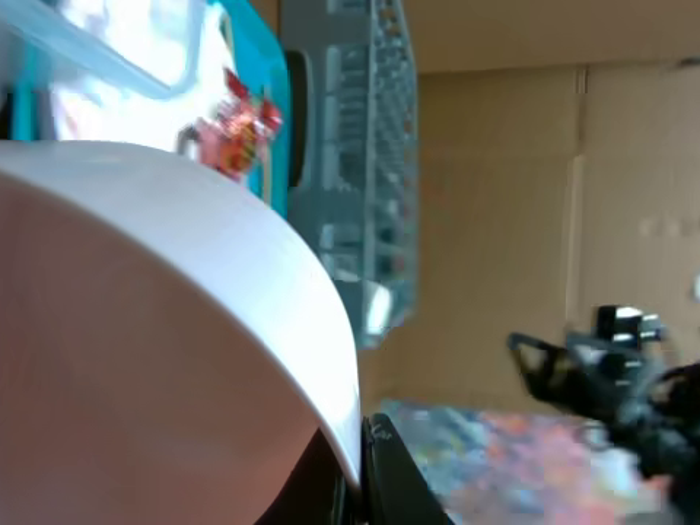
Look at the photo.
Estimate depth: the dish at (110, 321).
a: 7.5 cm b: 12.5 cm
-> b
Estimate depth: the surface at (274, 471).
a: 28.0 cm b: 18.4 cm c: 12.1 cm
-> c
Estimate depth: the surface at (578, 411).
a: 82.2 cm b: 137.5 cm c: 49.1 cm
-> c
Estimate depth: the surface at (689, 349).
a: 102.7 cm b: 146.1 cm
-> a
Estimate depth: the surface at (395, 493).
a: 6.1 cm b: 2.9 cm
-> a
